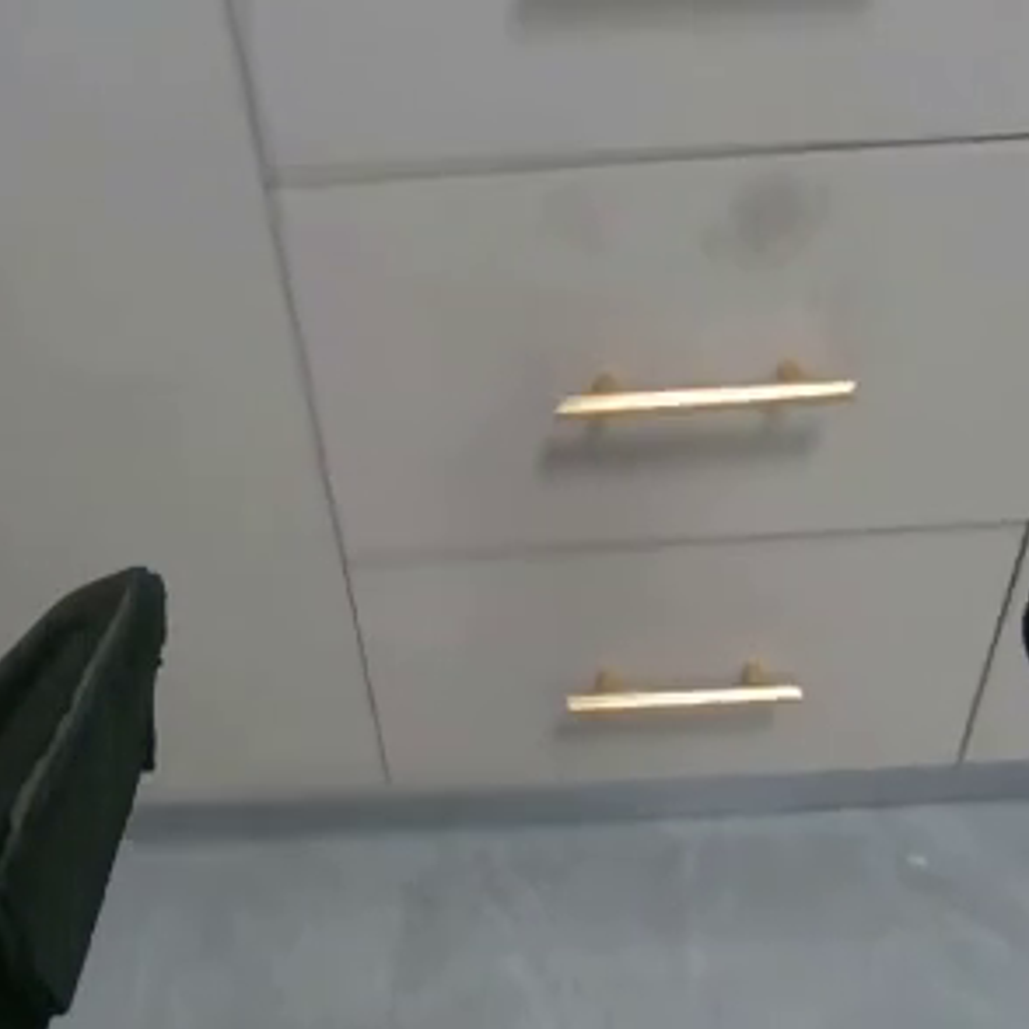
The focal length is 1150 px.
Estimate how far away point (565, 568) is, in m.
0.69
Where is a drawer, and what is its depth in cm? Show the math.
Pixel: (862, 614)
Opposite edges: (373, 677), (989, 644)
Span in pixels = √((989 - 373)² + (677 - 644)²) = 617 px
Real span ≈ 40.6 cm
Distance = focal length · real span / span in pixels = 1150 · 40.6 / 617 = 75.7 cm
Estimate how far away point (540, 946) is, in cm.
83.0
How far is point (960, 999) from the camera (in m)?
0.79
